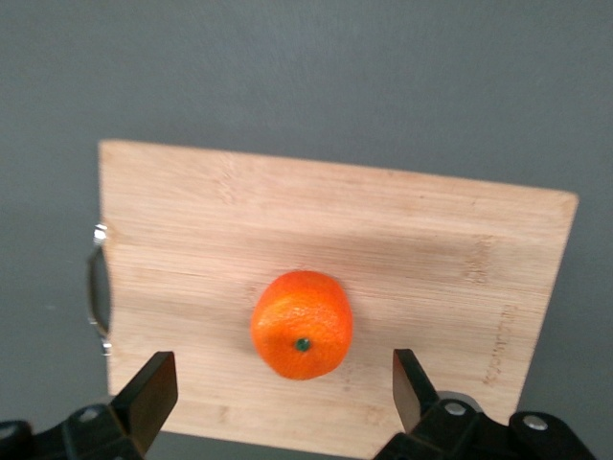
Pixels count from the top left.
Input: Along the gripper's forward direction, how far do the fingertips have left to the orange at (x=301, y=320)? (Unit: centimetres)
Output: That'd be 5.7 centimetres.
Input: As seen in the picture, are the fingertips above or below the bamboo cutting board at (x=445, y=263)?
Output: The fingertips appear below the bamboo cutting board at (x=445, y=263) in the picture.
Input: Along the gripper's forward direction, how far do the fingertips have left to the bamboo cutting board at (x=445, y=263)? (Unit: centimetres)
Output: That'd be 10.4 centimetres.
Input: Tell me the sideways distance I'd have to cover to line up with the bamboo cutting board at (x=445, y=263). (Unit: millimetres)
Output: 108 millimetres right or so.
